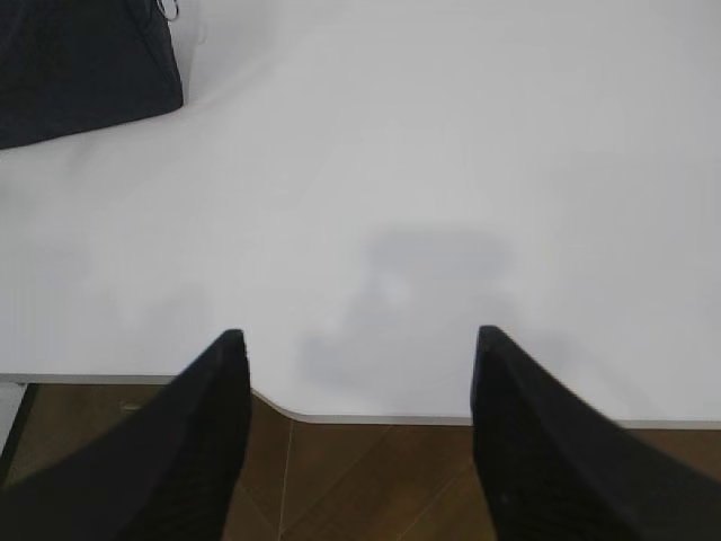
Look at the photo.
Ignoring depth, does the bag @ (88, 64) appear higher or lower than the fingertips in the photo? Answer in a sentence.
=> The bag @ (88, 64) is higher in the photo.
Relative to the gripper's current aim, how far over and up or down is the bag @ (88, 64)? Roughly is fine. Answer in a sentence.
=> Move 206 millimetres to the left and 24 millimetres up to align with the bag @ (88, 64).
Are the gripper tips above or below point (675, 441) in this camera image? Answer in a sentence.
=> In the camera image, the gripper tips are above point (675, 441).
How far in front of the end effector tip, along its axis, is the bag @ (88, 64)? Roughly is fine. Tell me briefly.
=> Approximately 369 millimetres.
